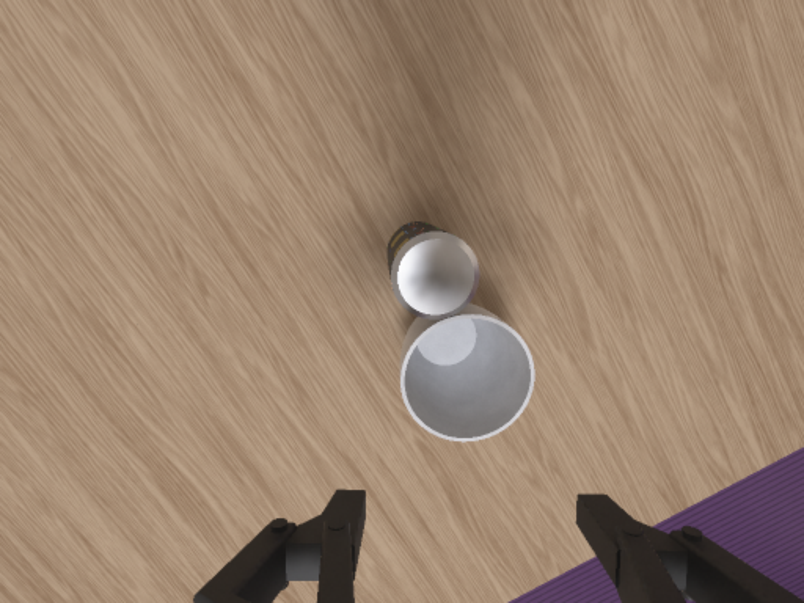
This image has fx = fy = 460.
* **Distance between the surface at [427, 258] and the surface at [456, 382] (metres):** 0.164
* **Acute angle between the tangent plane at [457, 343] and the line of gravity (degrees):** 90
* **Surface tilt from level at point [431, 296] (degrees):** 0
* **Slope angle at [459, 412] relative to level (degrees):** 85
